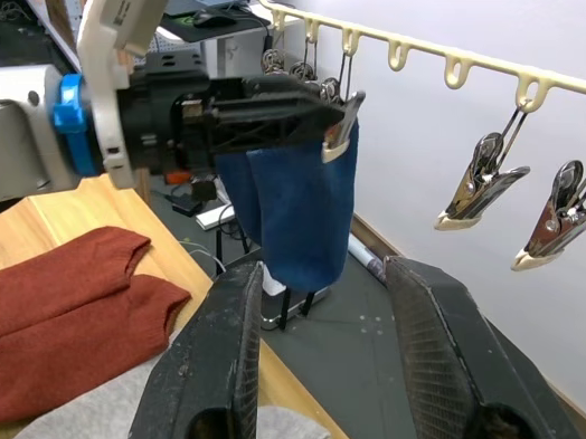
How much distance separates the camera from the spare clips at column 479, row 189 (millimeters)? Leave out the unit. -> 219
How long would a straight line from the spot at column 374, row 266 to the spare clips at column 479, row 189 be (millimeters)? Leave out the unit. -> 1100
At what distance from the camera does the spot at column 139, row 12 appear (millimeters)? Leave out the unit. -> 194
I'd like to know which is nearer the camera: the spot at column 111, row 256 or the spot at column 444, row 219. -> spot at column 444, row 219
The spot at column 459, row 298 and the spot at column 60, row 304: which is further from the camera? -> spot at column 60, row 304
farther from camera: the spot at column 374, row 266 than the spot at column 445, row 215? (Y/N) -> Y
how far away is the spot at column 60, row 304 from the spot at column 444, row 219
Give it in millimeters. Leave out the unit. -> 337
